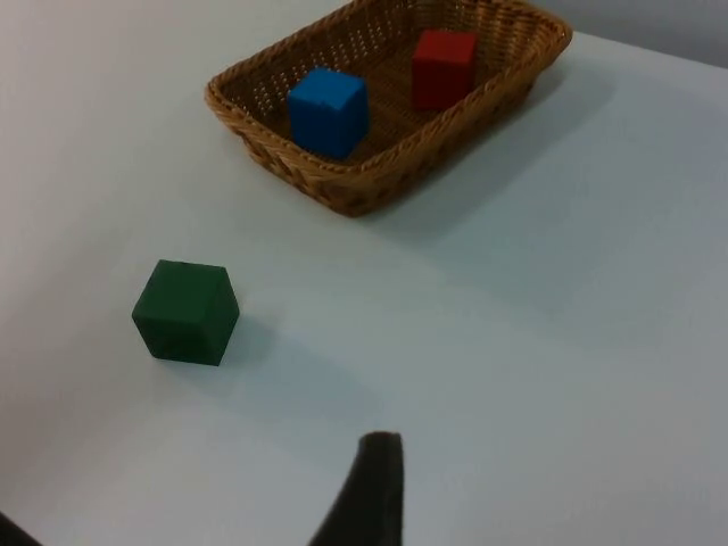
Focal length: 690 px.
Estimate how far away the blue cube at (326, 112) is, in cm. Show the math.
Physical span ≈ 7.3 cm
Opposite edges: (288, 103), (369, 123)
Span in the image = √((369 - 288)² + (123 - 103)²) = 83 px
Depth = focal length × physical span / span in the image = 690 × 7.3 / 83 = 60.7 cm
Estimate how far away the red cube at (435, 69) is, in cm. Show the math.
Physical span ≈ 5.4 cm
Opposite edges: (411, 68), (474, 72)
Span in the image = √((474 - 411)² + (72 - 68)²) = 63 px
Depth = focal length × physical span / span in the image = 690 × 5.4 / 63 = 59.1 cm
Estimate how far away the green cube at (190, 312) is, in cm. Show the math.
Physical span ≈ 7.1 cm
Opposite edges: (135, 306), (237, 318)
Span in the image = √((237 - 135)² + (318 - 306)²) = 103 px
Depth = focal length × physical span / span in the image = 690 × 7.1 / 103 = 47.6 cm
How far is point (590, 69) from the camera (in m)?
0.68
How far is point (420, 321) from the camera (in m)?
0.49
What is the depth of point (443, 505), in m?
0.40
